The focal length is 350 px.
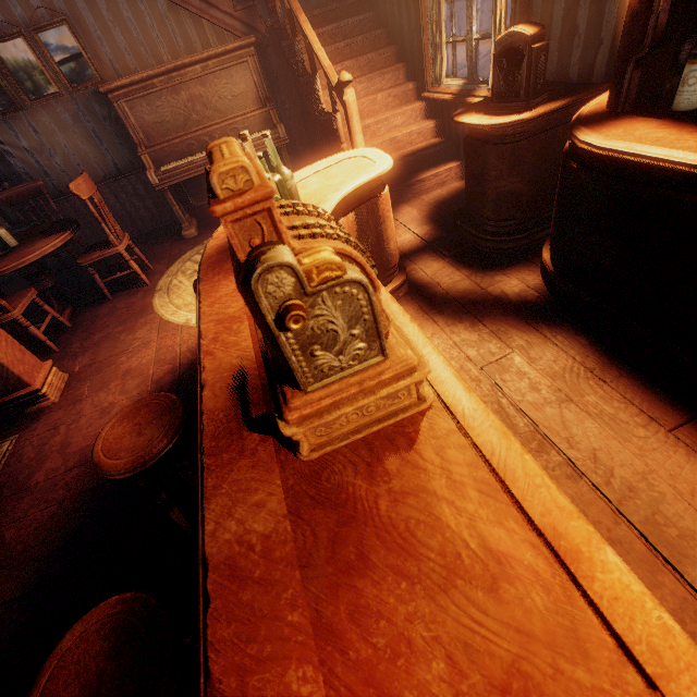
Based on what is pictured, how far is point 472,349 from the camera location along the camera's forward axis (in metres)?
2.28

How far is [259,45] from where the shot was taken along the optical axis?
4.84 meters

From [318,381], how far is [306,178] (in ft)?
7.05

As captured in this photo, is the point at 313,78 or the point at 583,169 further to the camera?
the point at 313,78

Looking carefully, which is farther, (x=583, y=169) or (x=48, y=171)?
(x=48, y=171)

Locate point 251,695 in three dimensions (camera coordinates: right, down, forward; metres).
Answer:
(-0.16, 0.56, 0.56)

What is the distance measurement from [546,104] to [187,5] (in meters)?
4.76

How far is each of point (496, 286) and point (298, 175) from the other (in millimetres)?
1691

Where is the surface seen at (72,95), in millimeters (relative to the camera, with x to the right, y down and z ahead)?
(-3621, -3321, 4570)

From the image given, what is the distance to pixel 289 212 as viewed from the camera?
0.81 m

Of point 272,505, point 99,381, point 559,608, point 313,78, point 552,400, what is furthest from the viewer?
point 313,78

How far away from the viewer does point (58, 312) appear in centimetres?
409

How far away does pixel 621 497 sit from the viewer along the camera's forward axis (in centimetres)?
147

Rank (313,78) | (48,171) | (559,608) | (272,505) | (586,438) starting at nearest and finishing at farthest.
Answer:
(559,608) < (272,505) < (586,438) < (313,78) < (48,171)

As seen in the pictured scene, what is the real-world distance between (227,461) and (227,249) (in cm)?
133

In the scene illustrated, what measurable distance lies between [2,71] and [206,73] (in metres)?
2.40

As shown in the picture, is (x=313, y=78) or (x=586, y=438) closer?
(x=586, y=438)

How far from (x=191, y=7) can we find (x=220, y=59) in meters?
0.75

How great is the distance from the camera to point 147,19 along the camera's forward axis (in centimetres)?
440

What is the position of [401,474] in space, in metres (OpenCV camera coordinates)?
(0.12, 0.28, 0.77)

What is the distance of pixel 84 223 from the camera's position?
5.43 metres

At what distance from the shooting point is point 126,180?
5.28 m

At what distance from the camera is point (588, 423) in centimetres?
173
